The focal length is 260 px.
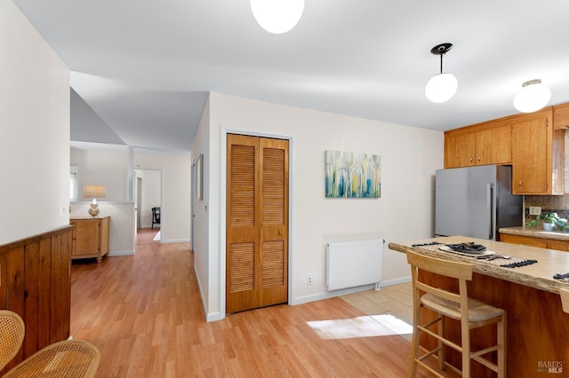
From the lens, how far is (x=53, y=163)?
2020mm

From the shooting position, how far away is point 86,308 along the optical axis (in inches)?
115

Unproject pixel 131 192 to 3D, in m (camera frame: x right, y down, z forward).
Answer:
(-3.29, 0.09, 5.58)

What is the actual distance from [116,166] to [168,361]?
580cm

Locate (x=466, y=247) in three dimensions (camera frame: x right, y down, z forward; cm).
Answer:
(131, 42, 188)

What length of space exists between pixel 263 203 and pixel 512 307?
2248 mm

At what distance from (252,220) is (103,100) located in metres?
2.24

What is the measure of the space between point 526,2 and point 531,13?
0.14 meters

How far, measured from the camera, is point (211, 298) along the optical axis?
2.70 meters

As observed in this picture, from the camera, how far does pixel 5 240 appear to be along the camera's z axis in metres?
1.45

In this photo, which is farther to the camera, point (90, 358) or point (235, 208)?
point (235, 208)

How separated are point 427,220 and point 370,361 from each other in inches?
109

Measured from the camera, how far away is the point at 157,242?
6863 millimetres

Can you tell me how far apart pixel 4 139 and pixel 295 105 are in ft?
8.19

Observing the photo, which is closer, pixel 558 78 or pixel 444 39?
pixel 444 39

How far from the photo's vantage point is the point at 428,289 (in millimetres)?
1604

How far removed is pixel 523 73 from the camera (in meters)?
2.26

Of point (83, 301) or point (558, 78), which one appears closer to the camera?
point (558, 78)

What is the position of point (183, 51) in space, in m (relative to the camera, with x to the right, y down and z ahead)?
(-0.76, -1.04, 1.96)

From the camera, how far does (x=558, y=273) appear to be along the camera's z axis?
1335mm

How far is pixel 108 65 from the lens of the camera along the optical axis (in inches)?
86.0

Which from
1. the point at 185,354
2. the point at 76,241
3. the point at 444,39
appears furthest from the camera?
the point at 76,241

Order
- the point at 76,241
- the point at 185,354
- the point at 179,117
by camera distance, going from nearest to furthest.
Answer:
the point at 185,354, the point at 179,117, the point at 76,241
